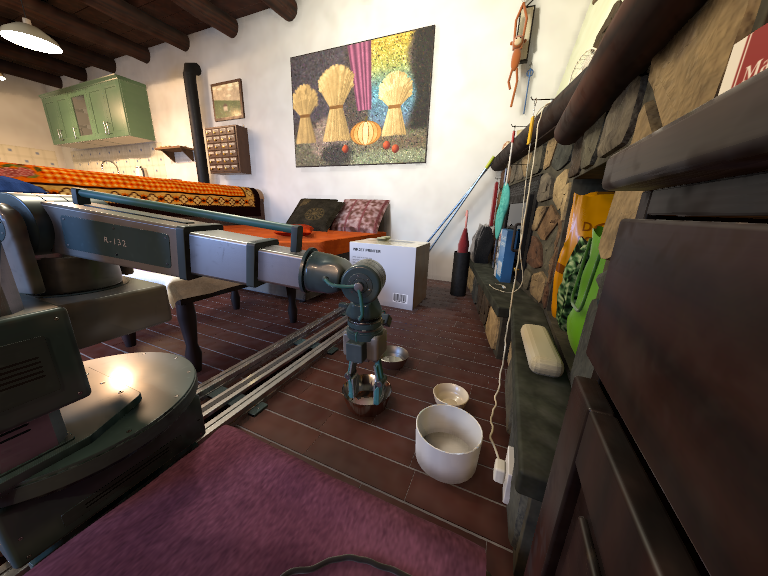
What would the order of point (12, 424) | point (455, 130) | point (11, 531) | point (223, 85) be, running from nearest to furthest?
1. point (12, 424)
2. point (11, 531)
3. point (455, 130)
4. point (223, 85)

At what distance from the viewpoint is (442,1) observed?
2.215m

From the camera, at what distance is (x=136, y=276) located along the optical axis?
999mm

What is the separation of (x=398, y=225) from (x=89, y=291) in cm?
247.1

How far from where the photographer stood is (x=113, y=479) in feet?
1.811

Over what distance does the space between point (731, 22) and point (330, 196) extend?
301.1 cm

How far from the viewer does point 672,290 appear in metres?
0.145

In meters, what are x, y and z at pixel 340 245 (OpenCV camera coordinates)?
(-0.330, -0.323, 2.079)

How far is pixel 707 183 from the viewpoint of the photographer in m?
0.157

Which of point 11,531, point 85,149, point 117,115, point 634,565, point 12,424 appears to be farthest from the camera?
point 85,149

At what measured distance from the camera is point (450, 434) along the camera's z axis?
85.0cm

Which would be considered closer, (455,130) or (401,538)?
(401,538)

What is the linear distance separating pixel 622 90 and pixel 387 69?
2499mm

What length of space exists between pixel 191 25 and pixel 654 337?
15.901 ft

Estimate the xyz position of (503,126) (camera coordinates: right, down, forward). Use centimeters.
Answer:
(98.3, -132.8, 225.1)

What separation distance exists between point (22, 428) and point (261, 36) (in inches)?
153.48

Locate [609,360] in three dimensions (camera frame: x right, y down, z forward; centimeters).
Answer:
(17.1, 5.5, 20.7)

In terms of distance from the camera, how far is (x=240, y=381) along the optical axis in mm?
1035

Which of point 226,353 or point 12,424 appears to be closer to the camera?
point 12,424

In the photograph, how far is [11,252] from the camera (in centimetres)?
46.9

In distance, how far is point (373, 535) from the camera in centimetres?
48.8

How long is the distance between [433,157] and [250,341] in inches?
85.73
